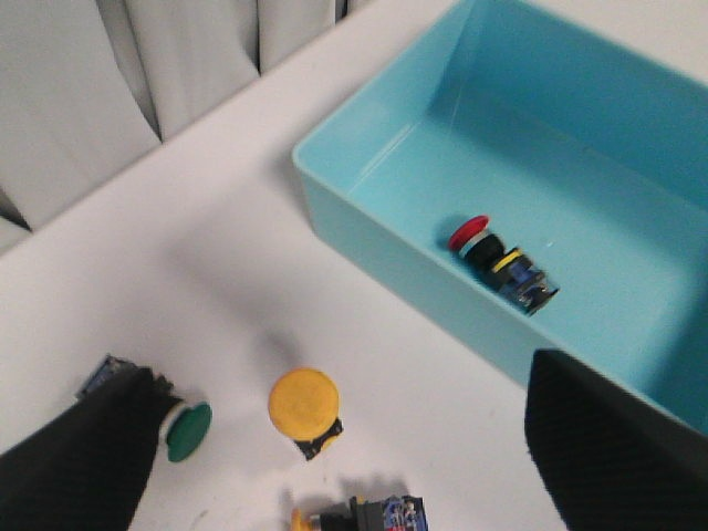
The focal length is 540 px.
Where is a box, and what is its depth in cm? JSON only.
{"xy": [514, 116], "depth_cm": 49.9}
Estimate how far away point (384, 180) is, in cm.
46.0
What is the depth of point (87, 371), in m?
0.38
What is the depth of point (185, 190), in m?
0.46
